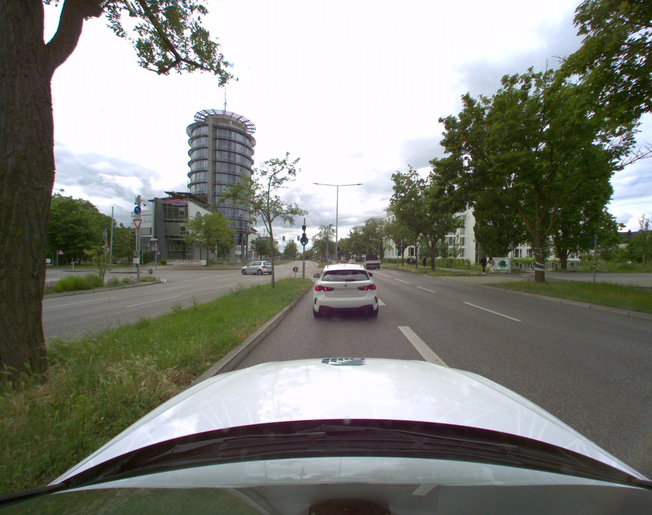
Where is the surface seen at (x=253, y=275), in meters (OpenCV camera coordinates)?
(-7.70, 1.93, 29.45)

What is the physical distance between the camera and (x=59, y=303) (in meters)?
11.2

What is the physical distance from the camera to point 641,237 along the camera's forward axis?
25638mm

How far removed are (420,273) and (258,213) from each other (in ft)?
57.5

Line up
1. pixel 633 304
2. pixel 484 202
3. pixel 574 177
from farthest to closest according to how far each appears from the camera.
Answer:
1. pixel 484 202
2. pixel 574 177
3. pixel 633 304

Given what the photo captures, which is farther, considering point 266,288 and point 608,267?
point 608,267

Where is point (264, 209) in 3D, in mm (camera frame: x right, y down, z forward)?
(-2922, -2302, 13042)

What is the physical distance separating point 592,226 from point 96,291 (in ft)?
129

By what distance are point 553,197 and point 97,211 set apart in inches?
2901

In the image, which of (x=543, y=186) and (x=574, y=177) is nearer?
(x=574, y=177)

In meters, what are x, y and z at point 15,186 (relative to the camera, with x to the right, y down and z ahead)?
(-3.13, -0.71, 2.88)

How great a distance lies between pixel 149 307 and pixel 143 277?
13.7 meters

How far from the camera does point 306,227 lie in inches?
745

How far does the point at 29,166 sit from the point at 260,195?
8.06 m

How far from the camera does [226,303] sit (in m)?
8.63

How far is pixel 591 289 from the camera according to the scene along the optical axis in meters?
10.2

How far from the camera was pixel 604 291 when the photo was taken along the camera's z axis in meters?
9.74

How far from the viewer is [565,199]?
1130 centimetres

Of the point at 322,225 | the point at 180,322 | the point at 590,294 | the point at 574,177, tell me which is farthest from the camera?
the point at 322,225

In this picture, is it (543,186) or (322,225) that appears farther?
(322,225)

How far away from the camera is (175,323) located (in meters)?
5.86

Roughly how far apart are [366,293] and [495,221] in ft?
92.6

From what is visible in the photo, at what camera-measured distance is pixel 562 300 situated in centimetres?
859
